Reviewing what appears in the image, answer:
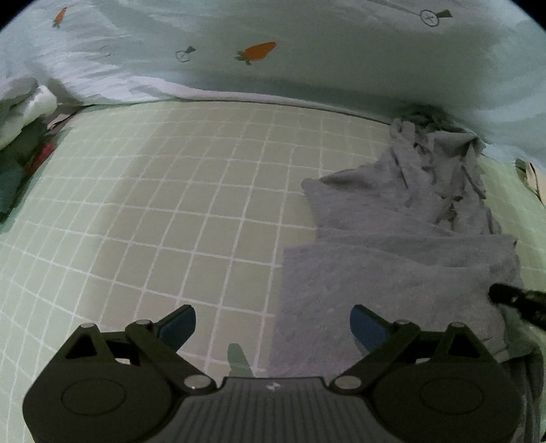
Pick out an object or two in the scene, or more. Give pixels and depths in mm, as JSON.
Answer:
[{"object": "green grid mat", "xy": [163, 211], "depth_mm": 261}, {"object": "crumpled grey garment", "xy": [403, 245], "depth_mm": 223}]

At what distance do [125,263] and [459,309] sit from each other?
1.088 feet

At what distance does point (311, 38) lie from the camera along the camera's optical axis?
26.6 cm

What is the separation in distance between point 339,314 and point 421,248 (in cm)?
11.4

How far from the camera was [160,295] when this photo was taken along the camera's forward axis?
0.697 ft

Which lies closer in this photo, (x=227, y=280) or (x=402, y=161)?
(x=227, y=280)

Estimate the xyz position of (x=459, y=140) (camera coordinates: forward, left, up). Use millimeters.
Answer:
(278, -281, 162)

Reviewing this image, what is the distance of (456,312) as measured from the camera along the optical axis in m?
0.188

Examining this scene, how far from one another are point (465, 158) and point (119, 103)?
0.650 meters

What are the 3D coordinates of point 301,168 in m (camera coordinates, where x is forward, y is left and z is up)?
(0.299, -0.037, 0.098)

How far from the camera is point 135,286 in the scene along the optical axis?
215mm

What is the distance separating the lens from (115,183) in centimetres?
28.8

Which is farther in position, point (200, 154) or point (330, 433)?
point (200, 154)

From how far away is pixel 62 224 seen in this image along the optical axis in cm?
25.4

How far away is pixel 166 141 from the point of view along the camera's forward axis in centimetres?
33.1

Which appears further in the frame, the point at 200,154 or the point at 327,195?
the point at 200,154

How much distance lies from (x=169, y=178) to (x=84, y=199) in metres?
0.132

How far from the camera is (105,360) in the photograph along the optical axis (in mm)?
63
